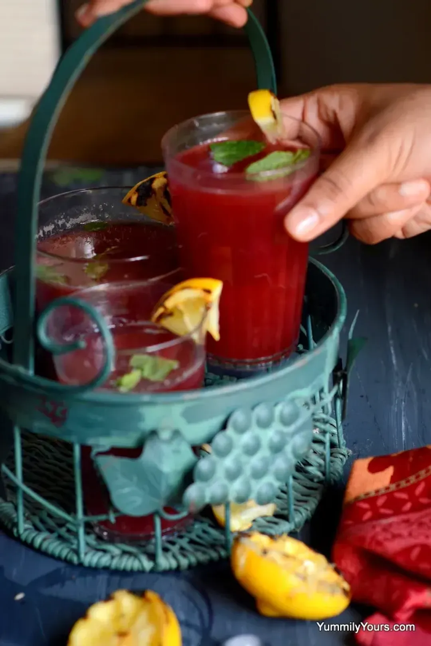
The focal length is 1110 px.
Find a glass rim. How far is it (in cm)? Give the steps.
Location: (220, 138)
Opposite edges: (161, 141), (320, 150)
Size in the image = √((320 - 161)² + (150 - 141)²) = 159 px
Real size ≈ 7.8 cm
Distance = focal length × real size / size in the image = 1110 × 7.8 / 159 = 54.5 cm
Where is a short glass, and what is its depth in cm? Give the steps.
Location: (241, 235)
Opposite edges: (220, 113), (264, 367)
Size in the image = √((264 - 220)² + (367 - 113)²) = 258 px
Real size ≈ 12.5 cm
Distance = focal length × real size / size in the image = 1110 × 12.5 / 258 = 53.8 cm
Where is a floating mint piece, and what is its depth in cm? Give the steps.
Location: (277, 164)
Opposite edges: (247, 174), (309, 152)
Size in the image = √((309 - 247)² + (174 - 152)²) = 66 px
Real size ≈ 3.1 cm
Distance = focal length × real size / size in the image = 1110 × 3.1 / 66 = 52.1 cm
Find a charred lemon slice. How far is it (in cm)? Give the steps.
Location: (287, 577)
Opposite edges: (232, 549), (346, 607)
Size in the image = √((346 - 232)² + (607 - 549)²) = 128 px
Real size ≈ 5.5 cm
Distance = focal length × real size / size in the image = 1110 × 5.5 / 128 = 47.7 cm
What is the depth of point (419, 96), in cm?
59.0
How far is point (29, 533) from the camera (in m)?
0.527
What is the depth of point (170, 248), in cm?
58.5
